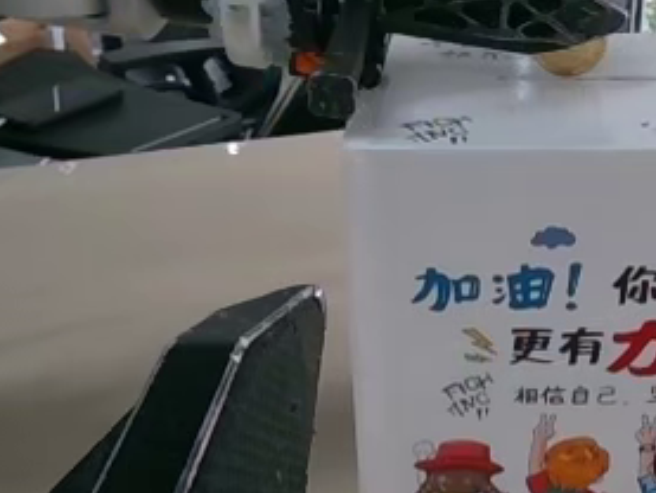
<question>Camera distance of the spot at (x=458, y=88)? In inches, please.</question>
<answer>It's roughly 11.0 in from the lens.</answer>
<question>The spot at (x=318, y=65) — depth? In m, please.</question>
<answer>Around 0.273 m.</answer>
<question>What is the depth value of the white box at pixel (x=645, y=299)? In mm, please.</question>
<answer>Its depth is about 243 mm.</answer>
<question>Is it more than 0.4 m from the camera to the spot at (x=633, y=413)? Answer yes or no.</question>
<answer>No</answer>
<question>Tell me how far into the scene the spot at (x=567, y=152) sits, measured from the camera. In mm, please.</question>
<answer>Estimated at 234 mm.</answer>
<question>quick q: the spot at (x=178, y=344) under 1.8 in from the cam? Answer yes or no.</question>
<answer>No</answer>
